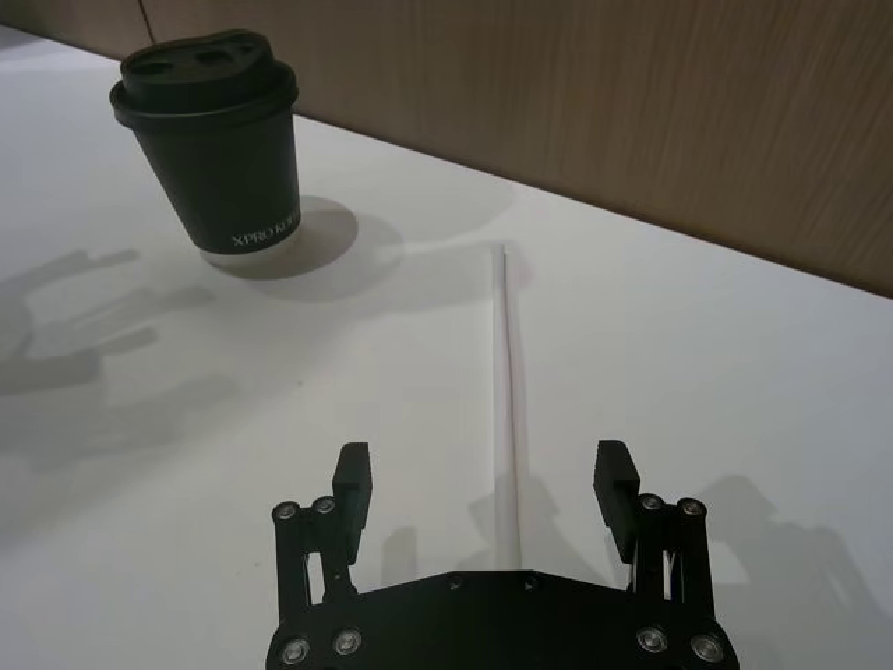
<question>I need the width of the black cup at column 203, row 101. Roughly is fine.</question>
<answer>Somewhere near 8 cm.</answer>
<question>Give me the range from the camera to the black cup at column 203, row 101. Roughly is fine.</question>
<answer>25 cm, roughly.</answer>
